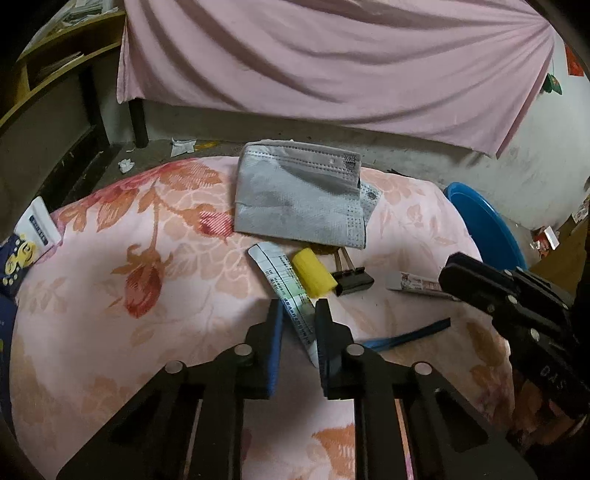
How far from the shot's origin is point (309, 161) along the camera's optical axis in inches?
5.29

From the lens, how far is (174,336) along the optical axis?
0.094 m

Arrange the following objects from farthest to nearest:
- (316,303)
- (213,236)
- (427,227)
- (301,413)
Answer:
(427,227)
(213,236)
(316,303)
(301,413)

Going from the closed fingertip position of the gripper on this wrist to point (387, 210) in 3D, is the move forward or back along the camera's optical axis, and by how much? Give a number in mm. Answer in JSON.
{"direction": "forward", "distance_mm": 49}

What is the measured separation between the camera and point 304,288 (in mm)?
132

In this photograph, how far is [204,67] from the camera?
52.9 centimetres

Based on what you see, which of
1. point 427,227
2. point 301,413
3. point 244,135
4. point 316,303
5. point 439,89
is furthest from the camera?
point 244,135

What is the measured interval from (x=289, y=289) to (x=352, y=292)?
0.044 metres

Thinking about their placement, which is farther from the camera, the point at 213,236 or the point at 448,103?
the point at 448,103

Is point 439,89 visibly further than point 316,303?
Yes

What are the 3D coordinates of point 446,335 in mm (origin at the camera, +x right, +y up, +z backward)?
(108, -62, -128)

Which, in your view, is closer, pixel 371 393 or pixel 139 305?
pixel 371 393

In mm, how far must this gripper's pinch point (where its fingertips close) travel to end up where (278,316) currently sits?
31

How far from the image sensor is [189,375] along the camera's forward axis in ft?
0.212

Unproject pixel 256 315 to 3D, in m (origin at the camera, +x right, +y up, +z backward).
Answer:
(-0.021, -0.036, -0.117)

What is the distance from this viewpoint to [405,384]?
61 millimetres

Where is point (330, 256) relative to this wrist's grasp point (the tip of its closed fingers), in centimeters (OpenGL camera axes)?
(2.4, 3.0, -2.2)

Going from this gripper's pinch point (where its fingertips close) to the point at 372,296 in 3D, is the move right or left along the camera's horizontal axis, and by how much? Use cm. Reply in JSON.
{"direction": "right", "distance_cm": 5.2}

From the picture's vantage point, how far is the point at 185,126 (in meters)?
0.844

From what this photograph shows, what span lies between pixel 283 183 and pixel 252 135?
93.8cm

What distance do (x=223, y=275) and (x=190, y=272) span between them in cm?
2.0

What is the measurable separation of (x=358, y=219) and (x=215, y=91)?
78.6 centimetres

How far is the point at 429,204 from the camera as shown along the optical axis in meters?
0.197

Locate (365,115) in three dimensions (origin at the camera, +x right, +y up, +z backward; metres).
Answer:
(0.265, 0.512, -0.731)

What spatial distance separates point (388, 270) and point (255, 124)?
94.5 cm

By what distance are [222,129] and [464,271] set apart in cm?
104.6

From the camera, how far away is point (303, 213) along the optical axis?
131 mm
